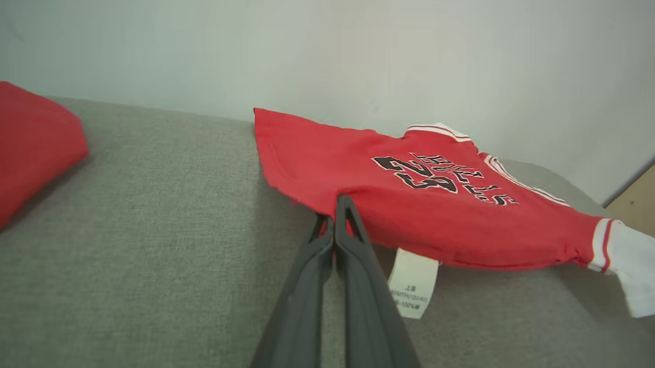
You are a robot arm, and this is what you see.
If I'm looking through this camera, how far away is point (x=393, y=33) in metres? Maybe 0.441 m.
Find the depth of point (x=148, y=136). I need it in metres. 0.239 m, roughly.
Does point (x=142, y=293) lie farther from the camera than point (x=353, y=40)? No.
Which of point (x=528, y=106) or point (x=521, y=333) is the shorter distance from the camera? Point (x=521, y=333), I think.
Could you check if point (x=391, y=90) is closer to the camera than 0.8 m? Yes.
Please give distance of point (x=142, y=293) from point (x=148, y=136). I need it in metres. roughly 0.162 m
